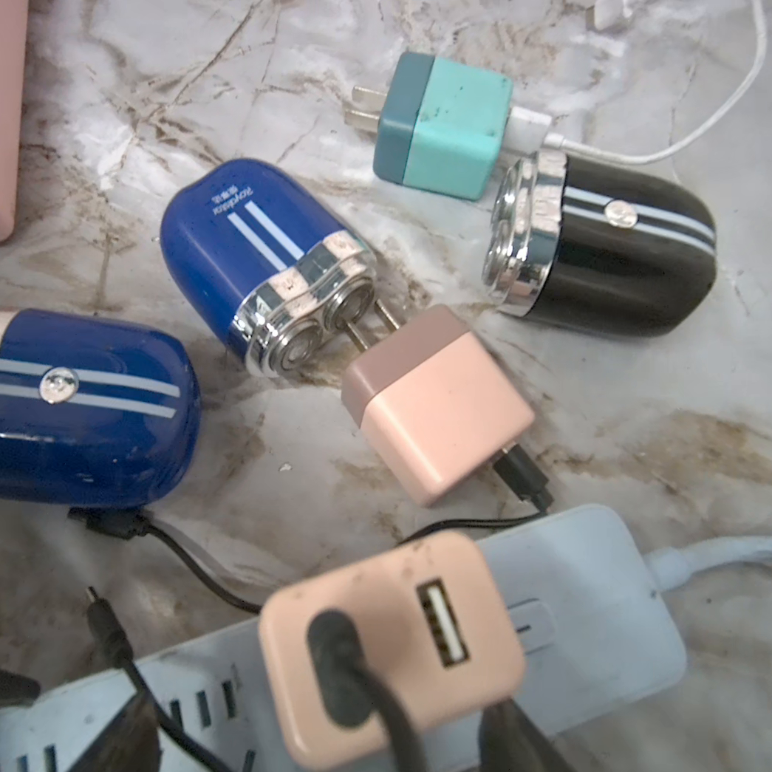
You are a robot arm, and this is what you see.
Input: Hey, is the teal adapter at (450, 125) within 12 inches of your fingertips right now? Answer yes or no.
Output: yes
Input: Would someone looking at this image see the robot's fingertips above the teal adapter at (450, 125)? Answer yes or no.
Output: no
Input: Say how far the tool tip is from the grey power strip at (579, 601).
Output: approx. 7.1 centimeters
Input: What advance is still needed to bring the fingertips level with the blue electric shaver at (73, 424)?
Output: approx. 6.0 centimeters
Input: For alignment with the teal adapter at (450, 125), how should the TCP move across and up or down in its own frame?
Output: right: 4.7 centimeters / up: 10.1 centimeters
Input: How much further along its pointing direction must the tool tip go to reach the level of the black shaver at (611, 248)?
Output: approx. 10.4 centimeters
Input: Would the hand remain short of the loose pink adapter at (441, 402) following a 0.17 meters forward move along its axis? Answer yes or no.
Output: no
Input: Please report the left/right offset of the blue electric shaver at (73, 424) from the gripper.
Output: left: 6.9 centimeters
